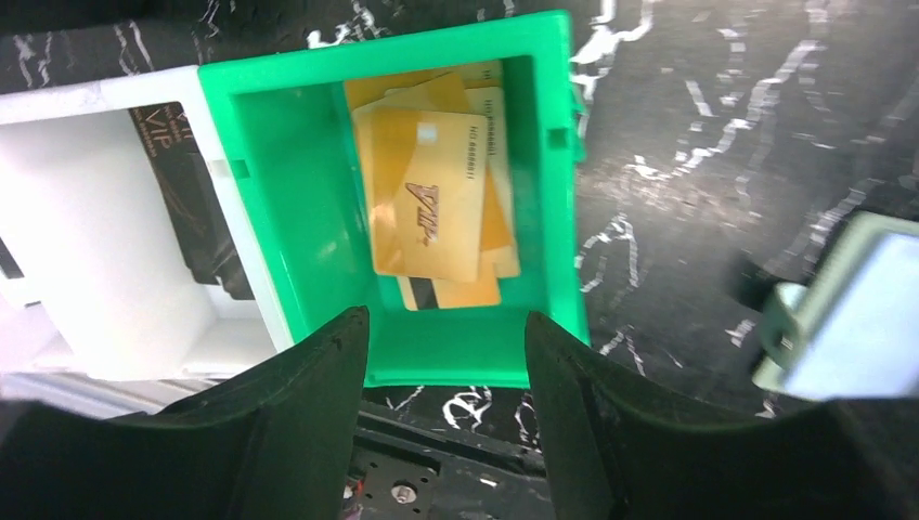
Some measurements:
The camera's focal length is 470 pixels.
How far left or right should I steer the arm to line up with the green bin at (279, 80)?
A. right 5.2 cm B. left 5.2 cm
B
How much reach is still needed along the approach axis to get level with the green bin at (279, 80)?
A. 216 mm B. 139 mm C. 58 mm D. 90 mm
C
